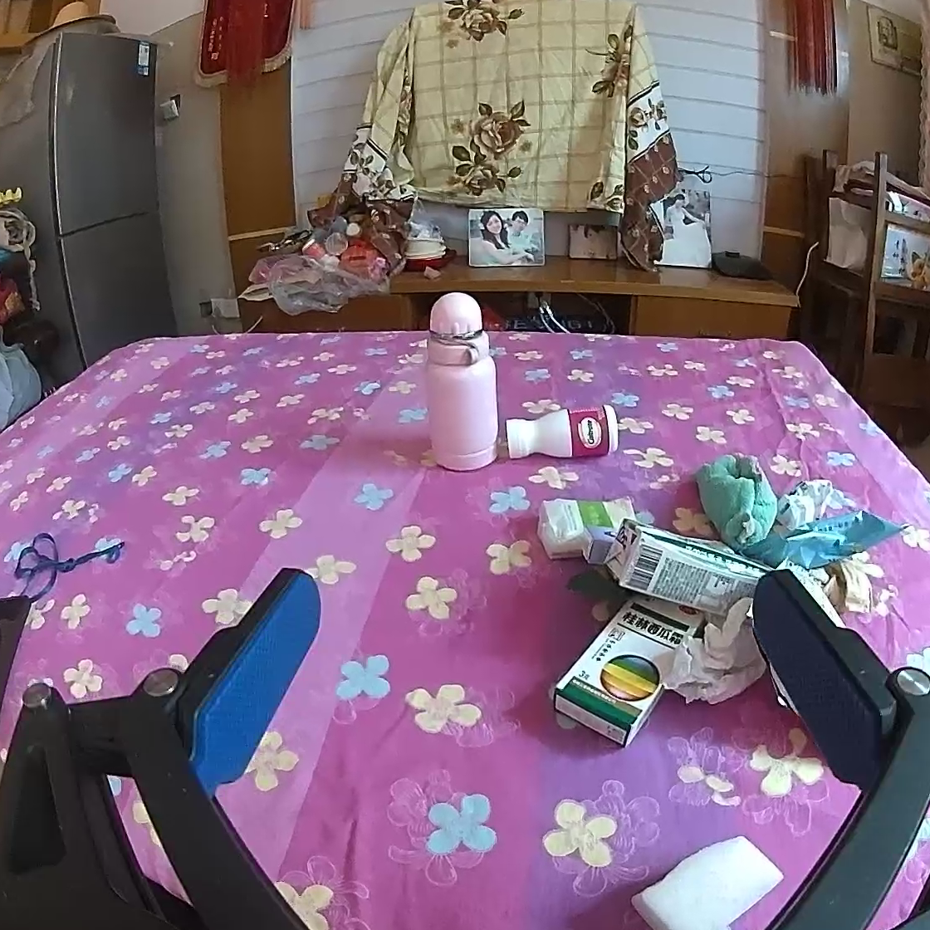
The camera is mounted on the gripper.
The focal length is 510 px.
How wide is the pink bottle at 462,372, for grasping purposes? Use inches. Best guess: 2.5in.
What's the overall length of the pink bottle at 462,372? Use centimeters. Roughly 17.1cm.
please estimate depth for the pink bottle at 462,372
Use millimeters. It's about 454mm away.
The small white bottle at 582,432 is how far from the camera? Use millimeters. 496mm, roughly.
